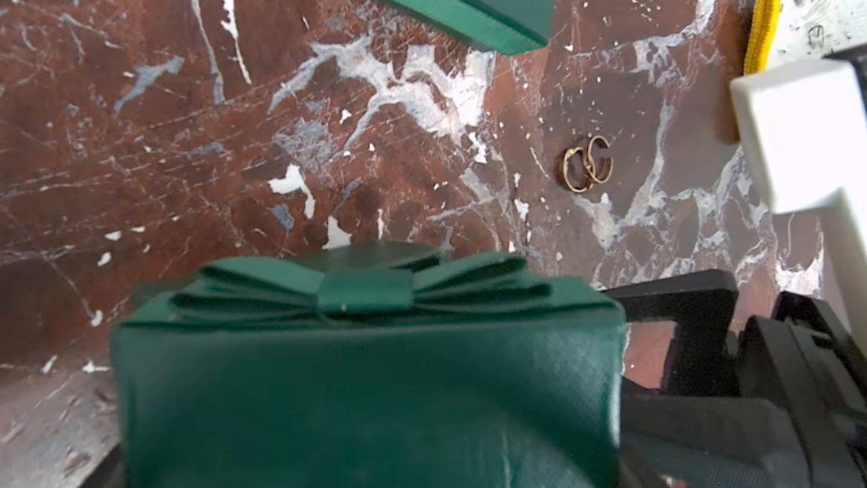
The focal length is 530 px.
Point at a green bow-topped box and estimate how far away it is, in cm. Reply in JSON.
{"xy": [371, 404], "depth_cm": 8.4}
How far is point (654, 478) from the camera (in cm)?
8.3
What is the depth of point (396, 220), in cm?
18.6
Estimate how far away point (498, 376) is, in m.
0.09
